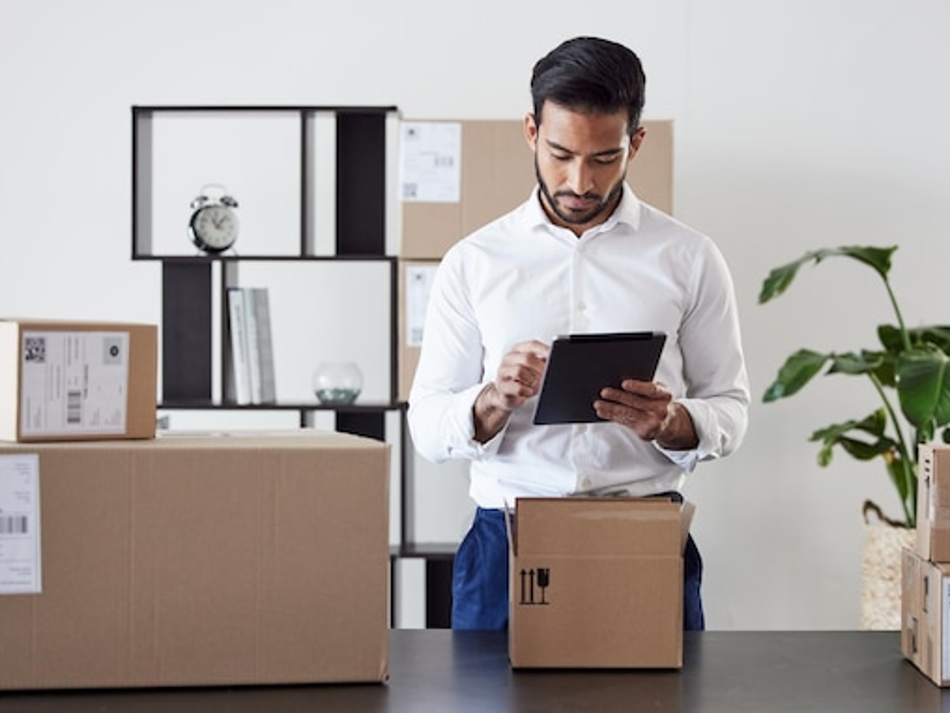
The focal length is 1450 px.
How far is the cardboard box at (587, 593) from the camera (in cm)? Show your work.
Edges: (509, 582), (684, 582)
True span ≈ 21.0 cm
Span in pixels = 684 - 509 = 175 px
Distance from the camera = focal length · true span / span in pixels = 1450 · 21.0 / 175 = 174.0 cm
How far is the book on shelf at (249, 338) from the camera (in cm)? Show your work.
Edges: (249, 287), (254, 404)
True span ≈ 29.4 cm
Span in pixels = √((254 - 249)² + (404 - 287)²) = 117 px
Distance from the camera = focal length · true span / span in pixels = 1450 · 29.4 / 117 = 364.4 cm
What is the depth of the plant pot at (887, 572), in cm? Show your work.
Edges: (871, 500), (870, 630)
True span ≈ 32.2 cm
Span in pixels = √((871 - 870)² + (630 - 500)²) = 130 px
Distance from the camera = focal length · true span / span in pixels = 1450 · 32.2 / 130 = 359.2 cm
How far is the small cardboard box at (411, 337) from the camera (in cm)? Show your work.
Edges: (429, 260), (400, 401)
True span ≈ 35.6 cm
Span in pixels = √((429 - 400)² + (401 - 260)²) = 144 px
Distance from the camera = focal length · true span / span in pixels = 1450 · 35.6 / 144 = 358.5 cm
